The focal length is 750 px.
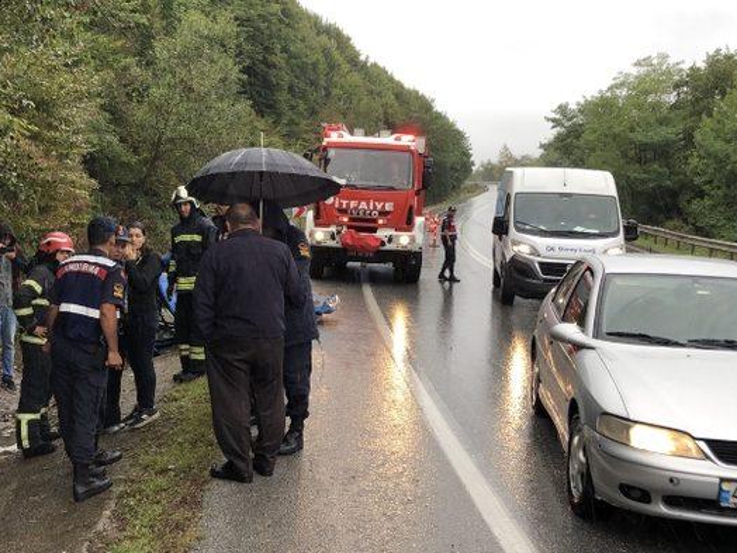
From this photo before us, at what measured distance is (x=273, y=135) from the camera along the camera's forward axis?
43475 mm

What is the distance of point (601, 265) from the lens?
5.85 metres

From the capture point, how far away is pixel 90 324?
502cm

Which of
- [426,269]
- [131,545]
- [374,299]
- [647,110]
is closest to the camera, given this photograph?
[131,545]

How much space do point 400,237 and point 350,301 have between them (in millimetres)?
2328

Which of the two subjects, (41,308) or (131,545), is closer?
(131,545)

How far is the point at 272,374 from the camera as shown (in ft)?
16.4

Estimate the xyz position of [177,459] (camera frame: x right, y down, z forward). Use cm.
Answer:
(-138, 133, 545)

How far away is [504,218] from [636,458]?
31.4ft

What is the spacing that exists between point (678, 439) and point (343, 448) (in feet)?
8.56

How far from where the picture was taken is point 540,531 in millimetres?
4331

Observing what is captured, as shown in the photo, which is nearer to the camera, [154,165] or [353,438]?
[353,438]

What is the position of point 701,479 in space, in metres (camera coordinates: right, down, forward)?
(1.68, 1.02, 3.76)

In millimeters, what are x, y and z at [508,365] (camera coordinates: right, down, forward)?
(1626, 1029, 8661)

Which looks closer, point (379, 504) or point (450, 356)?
point (379, 504)

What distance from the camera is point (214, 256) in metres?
4.81

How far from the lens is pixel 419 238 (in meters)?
15.0

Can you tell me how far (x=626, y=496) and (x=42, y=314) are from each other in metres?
4.51

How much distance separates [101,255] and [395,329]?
19.5 ft

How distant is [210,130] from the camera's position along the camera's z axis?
2047cm

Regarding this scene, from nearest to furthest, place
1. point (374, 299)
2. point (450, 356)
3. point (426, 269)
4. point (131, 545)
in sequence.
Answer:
point (131, 545) < point (450, 356) < point (374, 299) < point (426, 269)

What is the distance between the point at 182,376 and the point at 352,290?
672cm

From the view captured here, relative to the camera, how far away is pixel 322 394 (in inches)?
285
